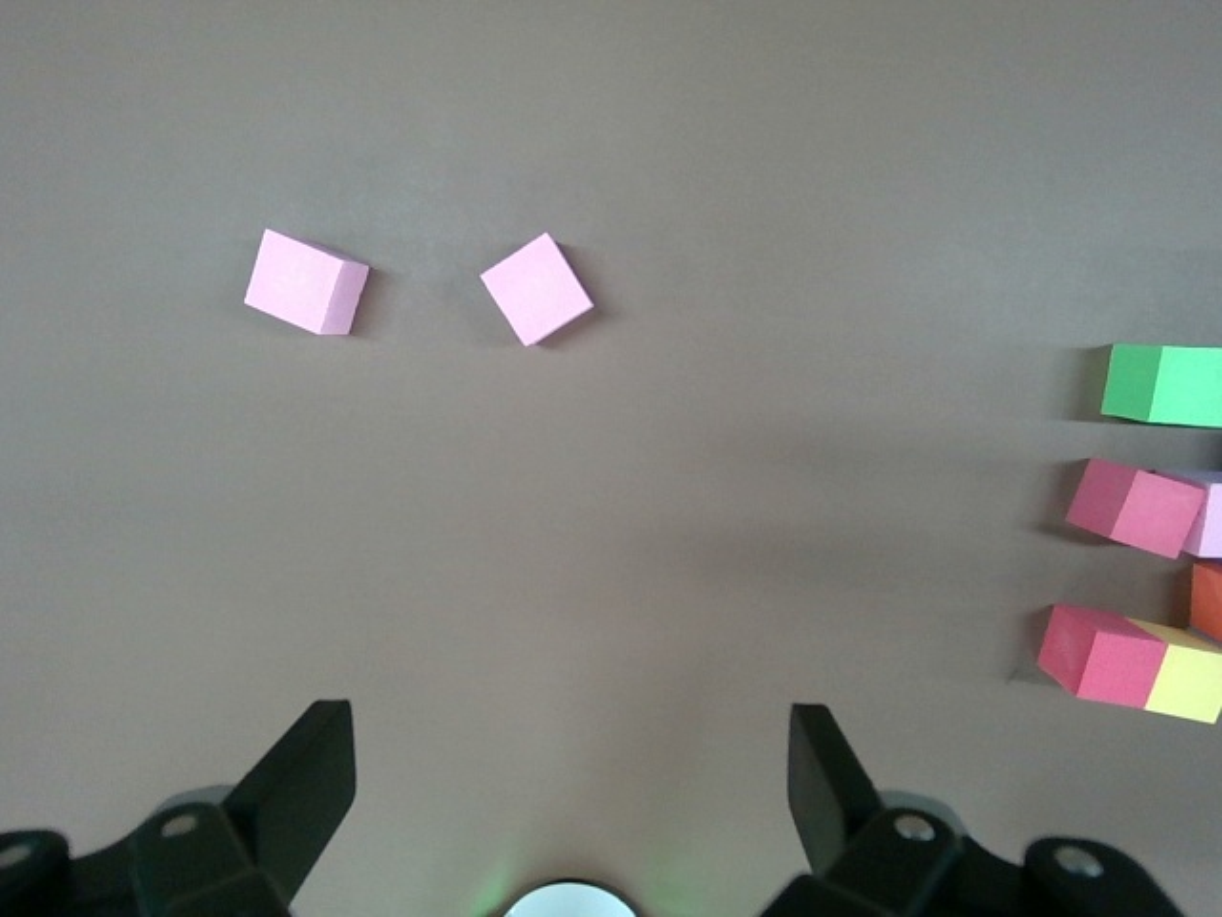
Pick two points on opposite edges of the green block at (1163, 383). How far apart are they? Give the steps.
True size ≈ 5.8 cm
Endpoints: (1161, 423), (1165, 346)
Apparent size = √((1165 - 1161)² + (423 - 346)²) = 77 px
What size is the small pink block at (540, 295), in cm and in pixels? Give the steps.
True size ≈ 6.5 cm
Endpoints: (513, 252), (560, 327)
Apparent size = √((560 - 513)² + (327 - 252)²) = 89 px
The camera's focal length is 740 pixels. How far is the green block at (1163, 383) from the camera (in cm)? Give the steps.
Depth = focal length · true size / apparent size = 740 · 5.8 / 77 = 55.7 cm
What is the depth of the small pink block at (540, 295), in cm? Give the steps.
Depth = focal length · true size / apparent size = 740 · 6.5 / 89 = 54.0 cm
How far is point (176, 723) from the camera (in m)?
0.696
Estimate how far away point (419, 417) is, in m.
0.639
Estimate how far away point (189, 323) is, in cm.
62.8
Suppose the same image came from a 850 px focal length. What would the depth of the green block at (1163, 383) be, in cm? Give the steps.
Depth = focal length · true size / apparent size = 850 · 5.8 / 77 = 64.0 cm
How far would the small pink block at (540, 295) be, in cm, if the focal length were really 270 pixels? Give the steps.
Depth = focal length · true size / apparent size = 270 · 6.5 / 89 = 19.7 cm
